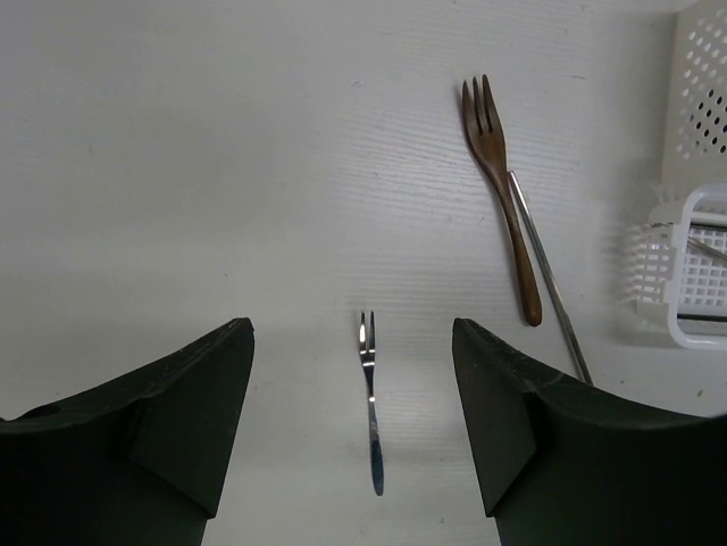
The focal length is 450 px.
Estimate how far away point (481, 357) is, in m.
0.112
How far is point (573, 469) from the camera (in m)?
0.062
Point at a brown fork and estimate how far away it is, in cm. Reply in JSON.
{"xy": [483, 130], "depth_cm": 28.3}
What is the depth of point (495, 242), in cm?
29.4
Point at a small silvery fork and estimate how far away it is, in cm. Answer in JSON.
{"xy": [367, 340], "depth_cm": 28.4}
